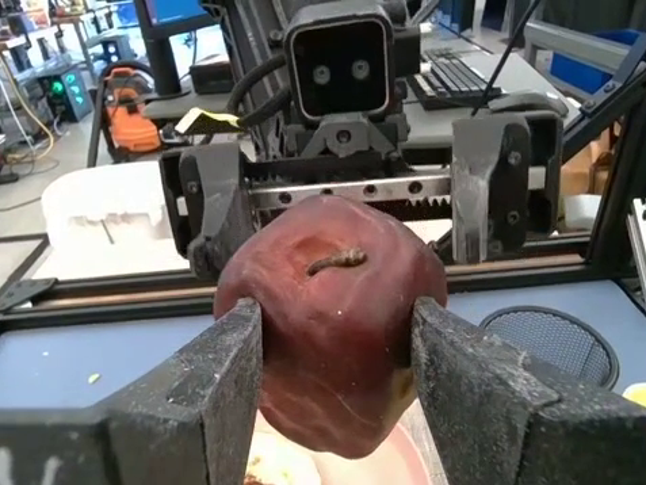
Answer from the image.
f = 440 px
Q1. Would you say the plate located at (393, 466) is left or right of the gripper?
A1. Looks like right.

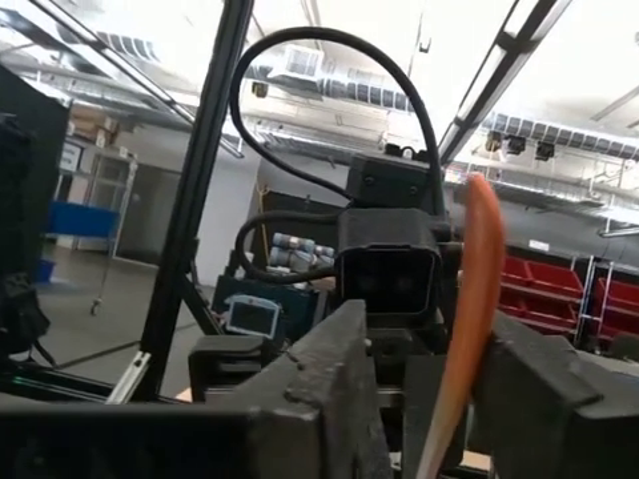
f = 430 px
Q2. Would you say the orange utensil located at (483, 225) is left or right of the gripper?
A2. Looks like right.

